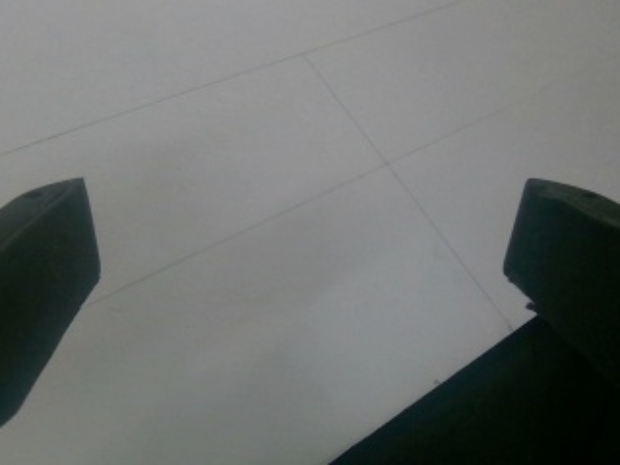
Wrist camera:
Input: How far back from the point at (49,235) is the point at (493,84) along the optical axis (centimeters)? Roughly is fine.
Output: 22 cm.
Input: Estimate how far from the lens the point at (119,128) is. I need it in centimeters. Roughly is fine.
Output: 22 cm.
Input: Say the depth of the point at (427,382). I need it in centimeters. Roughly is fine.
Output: 20 cm.
